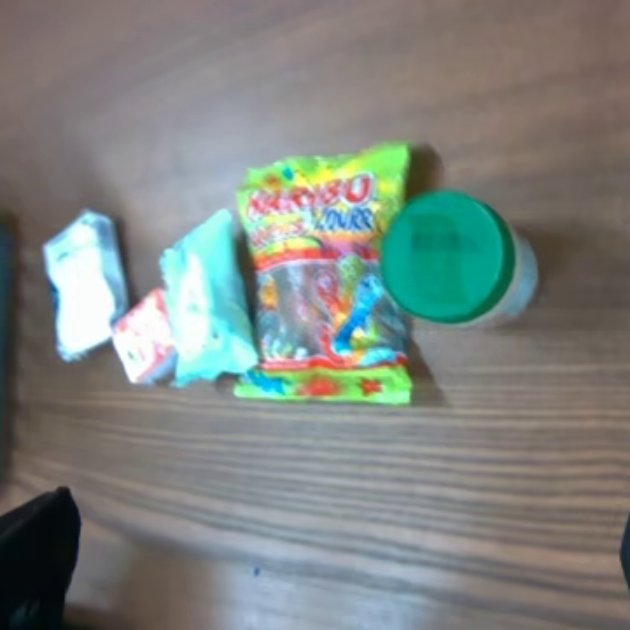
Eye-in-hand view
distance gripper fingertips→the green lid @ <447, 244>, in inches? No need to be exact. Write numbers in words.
Eight inches.
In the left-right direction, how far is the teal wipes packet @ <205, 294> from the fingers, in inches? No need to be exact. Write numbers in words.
Four inches to the left.
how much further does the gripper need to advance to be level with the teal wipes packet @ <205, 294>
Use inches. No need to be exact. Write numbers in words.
Twelve inches.
